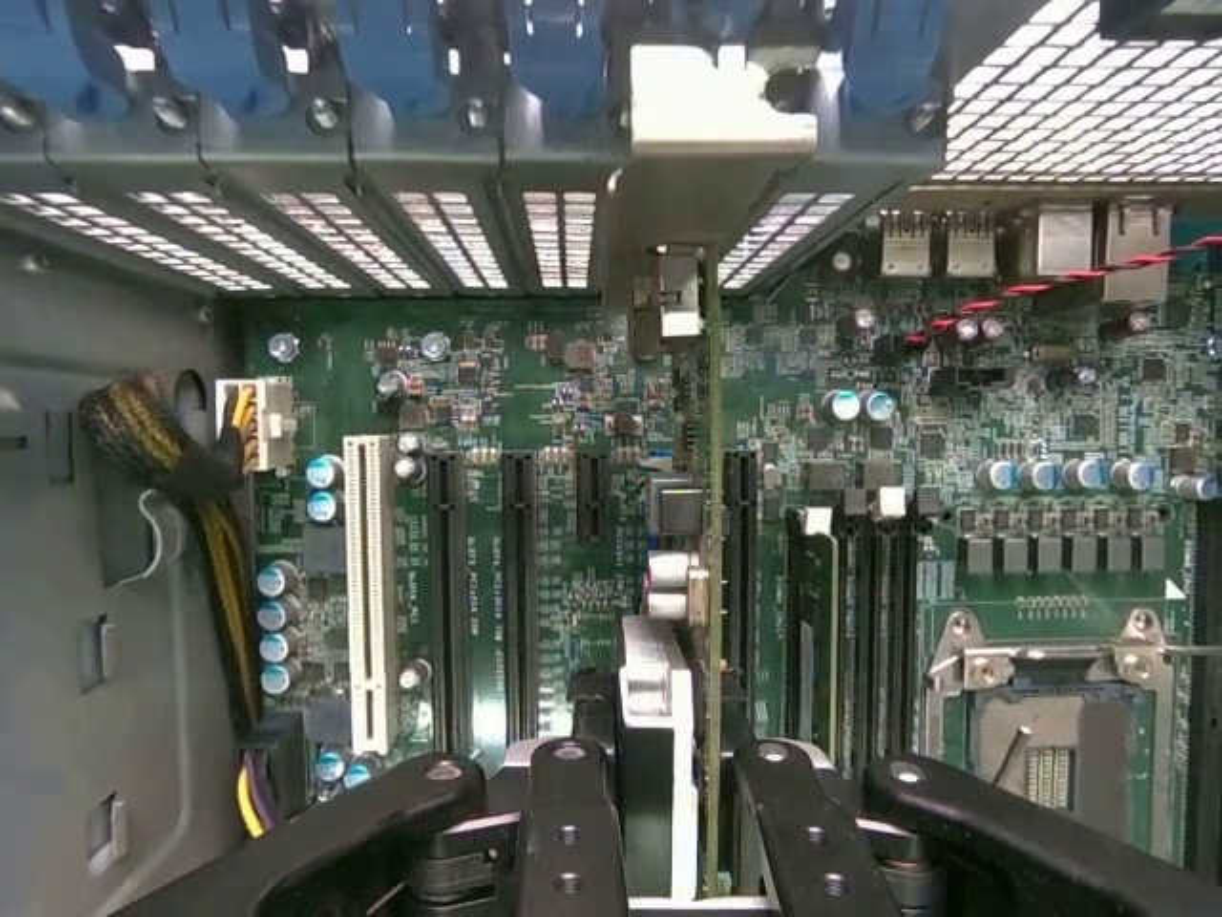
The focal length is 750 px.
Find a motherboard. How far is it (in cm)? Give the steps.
Position in the image: (951, 530)
Opposite edges: (259, 555), (1193, 560)
Apparent size = √((1193 − 259)² + (560 − 555)²) = 934 px
Actual size ≈ 27.4 cm
Depth = focal length × actual size / apparent size = 750 × 27.4 / 934 = 22.0 cm
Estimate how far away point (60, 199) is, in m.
0.11
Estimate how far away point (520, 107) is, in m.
0.10
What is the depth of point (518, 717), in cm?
21.4
